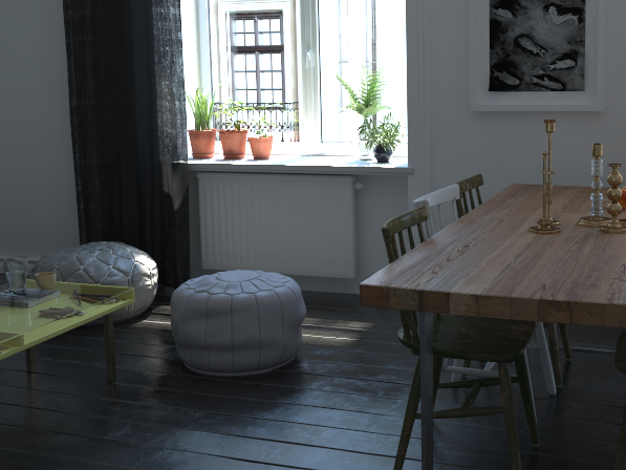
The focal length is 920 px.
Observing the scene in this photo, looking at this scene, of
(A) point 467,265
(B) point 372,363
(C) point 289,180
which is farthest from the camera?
(C) point 289,180

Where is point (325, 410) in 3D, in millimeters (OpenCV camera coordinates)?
(51, 680, 3638)

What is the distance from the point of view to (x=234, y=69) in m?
5.88

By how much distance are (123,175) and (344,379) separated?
7.42 ft

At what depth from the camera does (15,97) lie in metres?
6.00

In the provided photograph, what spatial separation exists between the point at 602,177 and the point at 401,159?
1227 millimetres

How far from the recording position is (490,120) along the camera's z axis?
4803 mm

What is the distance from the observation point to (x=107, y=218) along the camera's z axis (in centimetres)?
571

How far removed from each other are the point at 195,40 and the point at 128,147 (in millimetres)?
878

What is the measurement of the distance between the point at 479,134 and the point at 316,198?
3.40ft

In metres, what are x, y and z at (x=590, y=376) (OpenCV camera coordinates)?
(1.18, 0.60, 3.91)

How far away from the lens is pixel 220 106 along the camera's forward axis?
5625mm

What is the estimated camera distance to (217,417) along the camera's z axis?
3.62 meters

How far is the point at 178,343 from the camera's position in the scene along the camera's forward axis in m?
4.16

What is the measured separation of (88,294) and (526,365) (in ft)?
28.3

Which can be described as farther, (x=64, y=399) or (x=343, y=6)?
(x=343, y=6)

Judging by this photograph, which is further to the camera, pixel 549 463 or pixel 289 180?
pixel 289 180

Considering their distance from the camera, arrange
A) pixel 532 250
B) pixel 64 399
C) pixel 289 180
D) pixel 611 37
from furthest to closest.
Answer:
1. pixel 289 180
2. pixel 611 37
3. pixel 64 399
4. pixel 532 250

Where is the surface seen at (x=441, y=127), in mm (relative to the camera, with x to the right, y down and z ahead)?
(694, -578, 4914)

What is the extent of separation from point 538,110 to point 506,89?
20cm

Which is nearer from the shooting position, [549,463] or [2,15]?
[549,463]

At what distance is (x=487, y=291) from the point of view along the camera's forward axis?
251 cm

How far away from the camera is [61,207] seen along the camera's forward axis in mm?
6005
